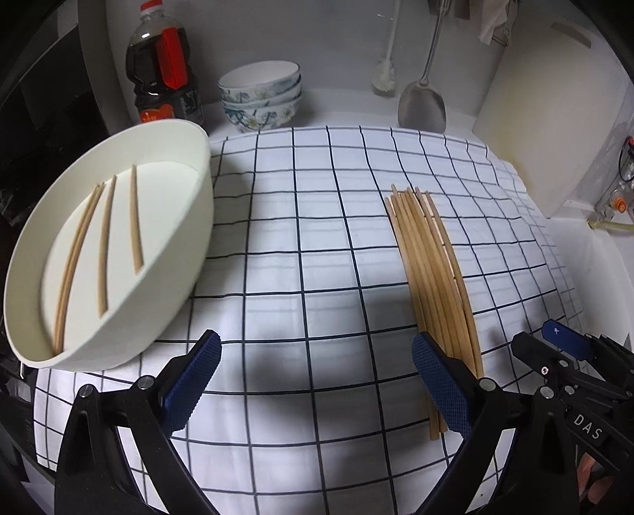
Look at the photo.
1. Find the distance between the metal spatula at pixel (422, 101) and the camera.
I'd say 0.296 m.
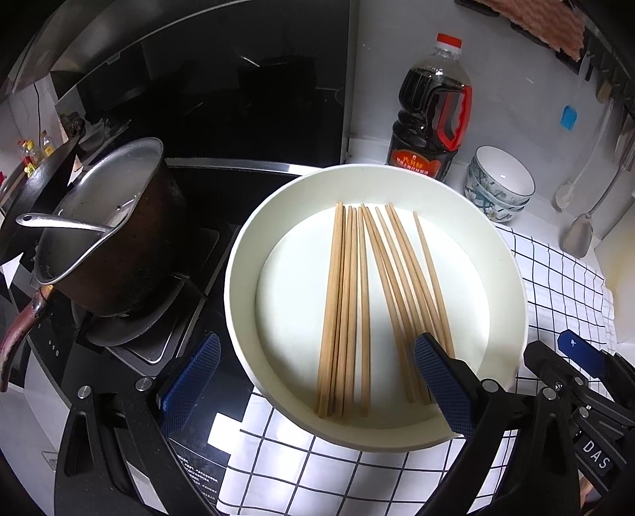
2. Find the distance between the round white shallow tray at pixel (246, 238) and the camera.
I'd say 0.219 m.
